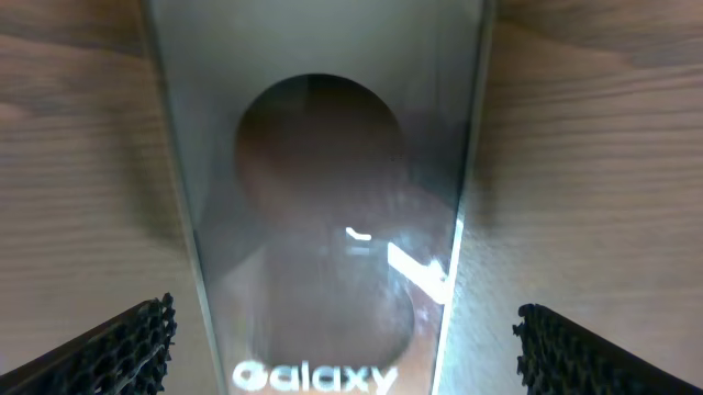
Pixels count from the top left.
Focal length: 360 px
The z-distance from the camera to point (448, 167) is 104 mm.
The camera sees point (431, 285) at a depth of 120 mm.
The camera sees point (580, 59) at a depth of 93 mm.
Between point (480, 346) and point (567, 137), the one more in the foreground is point (567, 137).
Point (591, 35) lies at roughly 91 mm from the camera.
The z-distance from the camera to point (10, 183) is 102 mm.
